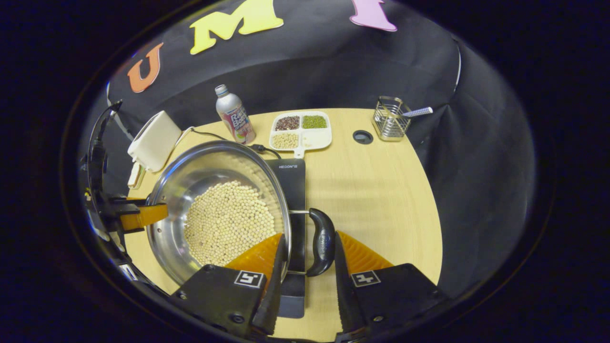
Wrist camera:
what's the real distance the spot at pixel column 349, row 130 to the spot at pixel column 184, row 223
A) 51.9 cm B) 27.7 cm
B) 27.7 cm
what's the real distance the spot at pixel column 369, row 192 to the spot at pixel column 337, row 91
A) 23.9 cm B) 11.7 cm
A) 23.9 cm
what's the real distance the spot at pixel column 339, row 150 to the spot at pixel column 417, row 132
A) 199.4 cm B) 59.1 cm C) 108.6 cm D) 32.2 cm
D) 32.2 cm
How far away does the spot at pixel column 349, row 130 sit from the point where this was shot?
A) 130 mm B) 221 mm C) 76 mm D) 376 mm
B) 221 mm
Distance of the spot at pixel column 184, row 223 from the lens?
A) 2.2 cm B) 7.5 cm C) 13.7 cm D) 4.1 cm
C) 13.7 cm
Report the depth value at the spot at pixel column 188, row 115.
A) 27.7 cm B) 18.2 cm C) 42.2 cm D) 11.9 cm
A) 27.7 cm
